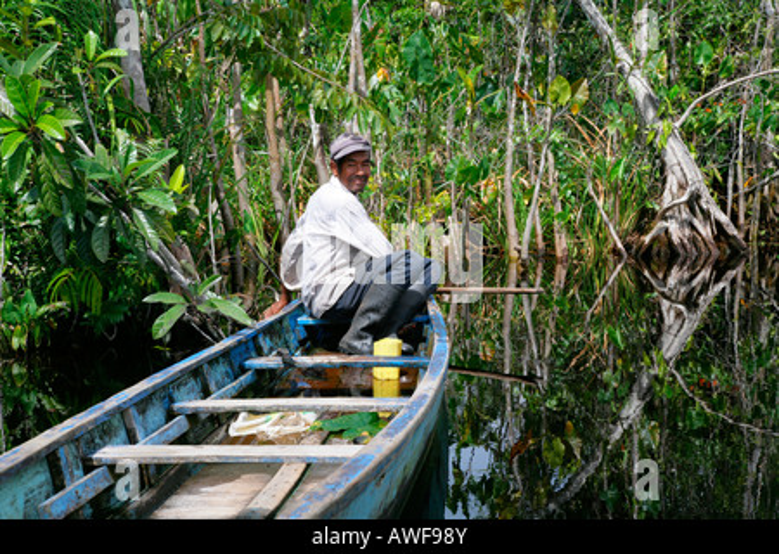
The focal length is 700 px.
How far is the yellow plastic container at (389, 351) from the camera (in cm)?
357.0
